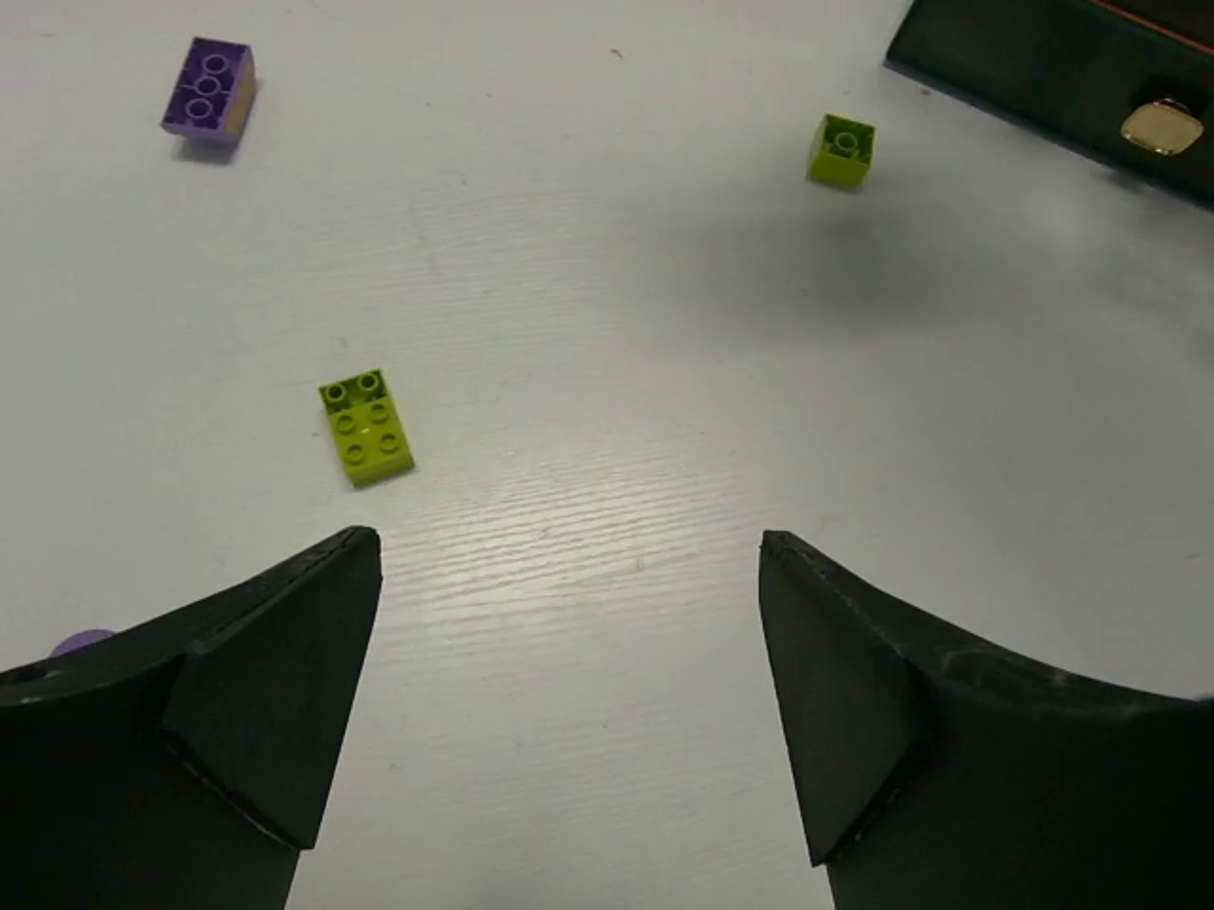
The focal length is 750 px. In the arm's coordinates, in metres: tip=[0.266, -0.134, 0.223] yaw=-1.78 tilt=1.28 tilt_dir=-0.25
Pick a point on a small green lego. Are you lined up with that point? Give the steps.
Small green lego: at (368, 435)
Spot straight below the gripper: (518, 671)
Gap right in the picture ≈ -0.076 m
Gap up in the picture ≈ 0.103 m
Picture right, in the arm's axes = (cos(yaw), sin(yaw)) = (cos(-1.78), sin(-1.78)) = (-0.208, -0.978)
Picture up, in the arm's axes = (-sin(yaw), cos(yaw)) = (0.978, -0.208)
Move = gap right × picture right + gap up × picture up = -0.076 × (-0.208, -0.978) + 0.103 × (0.978, -0.208) = (0.117, 0.053) m
Target = tip + move = (0.266, -0.134) + (0.117, 0.053) = (0.383, -0.081) m
Distance to move = √(0.117² + 0.053²) = 0.128 m
Lined up (within 0.02 m)? 0.128 ≥ 0.02, so no
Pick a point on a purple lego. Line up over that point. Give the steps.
Purple lego: at (217, 84)
Spot straight below the gripper: (518, 671)
Gap right in the picture ≈ -0.182 m
Gap up in the picture ≈ 0.306 m
Picture right, in the arm's axes = (cos(yaw), sin(yaw)) = (cos(-1.78), sin(-1.78)) = (-0.208, -0.978)
Picture up, in the arm's axes = (-sin(yaw), cos(yaw)) = (0.978, -0.208)
Move = gap right × picture right + gap up × picture up = -0.182 × (-0.208, -0.978) + 0.306 × (0.978, -0.208) = (0.337, 0.114) m
Target = tip + move = (0.266, -0.134) + (0.337, 0.114) = (0.603, -0.020) m
Distance to move = √(0.337² + 0.114²) = 0.356 m
Lined up already (within 0.02 m)? 0.356 ≥ 0.02, so no
